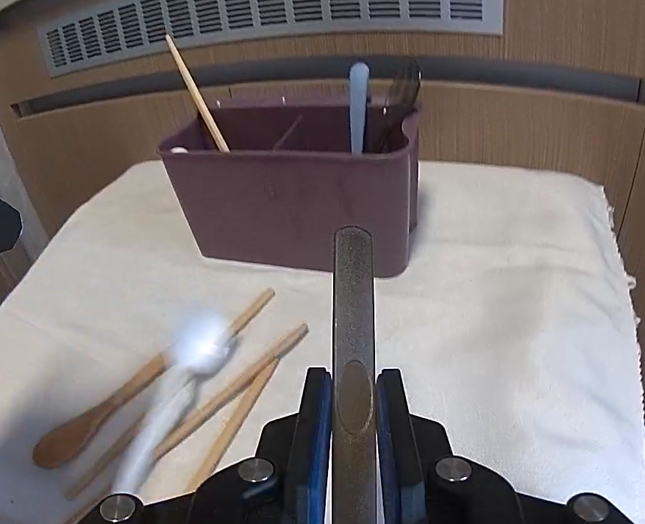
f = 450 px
What's the 3D distance the metal spoon at 353,427 to the wooden spoon at 120,397, in inches? Leave out the unit.

8.5

Determine whether the metal spoon at 353,427 or the white towel at 502,280 is closer to the camera.

metal spoon

Not the pixel distance, the real one: how far is the white towel at 502,280 from pixel 264,76, in inches? Leave out the unit.

12.9

Pixel 222,420 is it farther from camera than pixel 585,12? Yes or no?

No

delta depth pixel 12,126 vs pixel 481,48, in inches? Leave out the unit.

10.4

